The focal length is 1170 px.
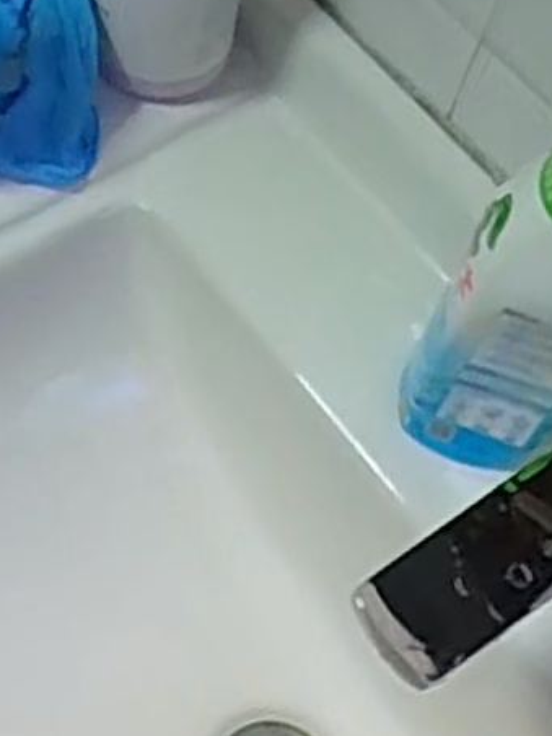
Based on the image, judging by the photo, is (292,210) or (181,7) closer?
(181,7)

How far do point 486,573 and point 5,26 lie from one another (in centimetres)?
37.1

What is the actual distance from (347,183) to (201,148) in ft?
0.261

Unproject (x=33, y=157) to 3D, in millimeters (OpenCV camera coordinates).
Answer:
(-122, -106, 577)

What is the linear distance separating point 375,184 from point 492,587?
0.297 meters

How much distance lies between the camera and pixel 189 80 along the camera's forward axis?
1.999ft

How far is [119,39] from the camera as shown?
0.575 metres

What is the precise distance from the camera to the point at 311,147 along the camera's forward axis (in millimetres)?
618

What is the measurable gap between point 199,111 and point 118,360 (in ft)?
0.505

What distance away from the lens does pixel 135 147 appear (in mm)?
601

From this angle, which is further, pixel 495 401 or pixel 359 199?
pixel 359 199

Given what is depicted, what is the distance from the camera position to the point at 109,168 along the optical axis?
59.1cm

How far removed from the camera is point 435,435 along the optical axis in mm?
530

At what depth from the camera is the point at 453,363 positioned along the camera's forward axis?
0.488 meters

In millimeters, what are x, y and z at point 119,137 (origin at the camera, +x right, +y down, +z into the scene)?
(-81, -119, 596)

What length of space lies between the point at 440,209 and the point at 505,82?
0.074 meters

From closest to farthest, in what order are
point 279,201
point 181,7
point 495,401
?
1. point 495,401
2. point 181,7
3. point 279,201

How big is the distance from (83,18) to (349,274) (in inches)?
7.45

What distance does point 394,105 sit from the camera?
0.608 meters

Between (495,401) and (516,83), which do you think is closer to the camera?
(495,401)

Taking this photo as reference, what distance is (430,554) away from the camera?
0.371 metres

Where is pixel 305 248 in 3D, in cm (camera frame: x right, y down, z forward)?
(1.5, -6.4, 62.6)

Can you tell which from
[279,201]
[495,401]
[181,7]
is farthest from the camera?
[279,201]
